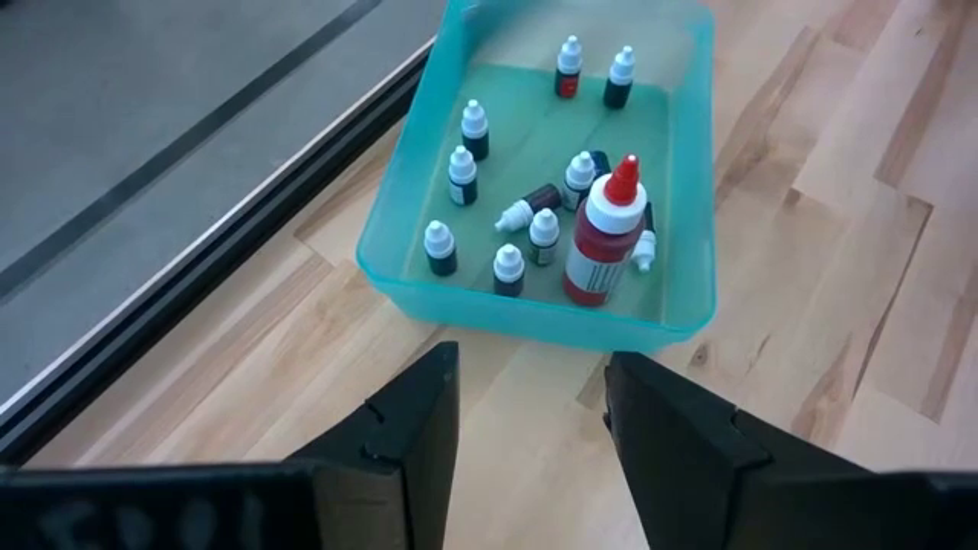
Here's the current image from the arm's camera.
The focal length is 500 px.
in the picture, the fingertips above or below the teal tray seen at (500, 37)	below
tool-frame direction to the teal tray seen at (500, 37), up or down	up
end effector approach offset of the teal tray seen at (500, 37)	34.5 cm
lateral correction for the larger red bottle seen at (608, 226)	right
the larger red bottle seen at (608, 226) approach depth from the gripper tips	13.8 cm
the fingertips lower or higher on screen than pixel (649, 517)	higher
